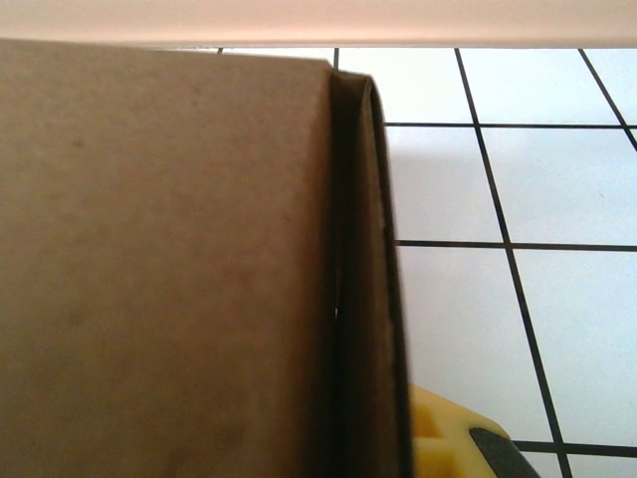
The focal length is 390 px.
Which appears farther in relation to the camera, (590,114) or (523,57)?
(523,57)

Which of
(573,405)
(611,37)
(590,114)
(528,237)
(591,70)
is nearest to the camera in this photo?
(573,405)

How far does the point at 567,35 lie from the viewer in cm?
33.6

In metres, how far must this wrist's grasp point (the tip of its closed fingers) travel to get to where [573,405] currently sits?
0.14

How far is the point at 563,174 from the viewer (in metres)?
0.24

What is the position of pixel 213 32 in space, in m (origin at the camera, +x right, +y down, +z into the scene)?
(-0.095, -0.191, 0.353)

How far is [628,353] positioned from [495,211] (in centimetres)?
9.4

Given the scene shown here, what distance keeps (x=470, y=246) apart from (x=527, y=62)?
193mm

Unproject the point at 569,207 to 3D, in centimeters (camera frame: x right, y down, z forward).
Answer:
(14.8, -2.1, 22.9)

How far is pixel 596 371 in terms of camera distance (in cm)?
17.7

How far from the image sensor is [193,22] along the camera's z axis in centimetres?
35.3

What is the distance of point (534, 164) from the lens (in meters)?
0.25

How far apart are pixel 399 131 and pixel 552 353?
16.4 cm

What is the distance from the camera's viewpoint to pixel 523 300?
0.649 feet

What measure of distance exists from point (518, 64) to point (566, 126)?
0.250 ft

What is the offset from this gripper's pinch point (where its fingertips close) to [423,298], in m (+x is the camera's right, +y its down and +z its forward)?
(0.052, -0.006, 0.107)

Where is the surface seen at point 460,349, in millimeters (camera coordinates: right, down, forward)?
(67, 50, 185)

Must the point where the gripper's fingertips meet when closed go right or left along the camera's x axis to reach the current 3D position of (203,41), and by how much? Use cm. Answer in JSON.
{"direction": "left", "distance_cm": 10.4}

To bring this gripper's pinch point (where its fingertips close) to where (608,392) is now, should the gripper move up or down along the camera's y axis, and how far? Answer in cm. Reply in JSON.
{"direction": "down", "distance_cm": 3.2}

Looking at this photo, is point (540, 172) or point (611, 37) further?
point (611, 37)

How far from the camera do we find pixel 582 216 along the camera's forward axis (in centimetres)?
22.6

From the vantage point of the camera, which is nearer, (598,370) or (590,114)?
(598,370)

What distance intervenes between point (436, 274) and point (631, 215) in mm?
124

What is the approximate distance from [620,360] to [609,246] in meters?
0.07

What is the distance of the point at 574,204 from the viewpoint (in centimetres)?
23.0

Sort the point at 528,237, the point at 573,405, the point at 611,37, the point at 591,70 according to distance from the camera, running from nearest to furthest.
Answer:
the point at 573,405, the point at 528,237, the point at 591,70, the point at 611,37

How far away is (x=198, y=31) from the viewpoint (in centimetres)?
35.4
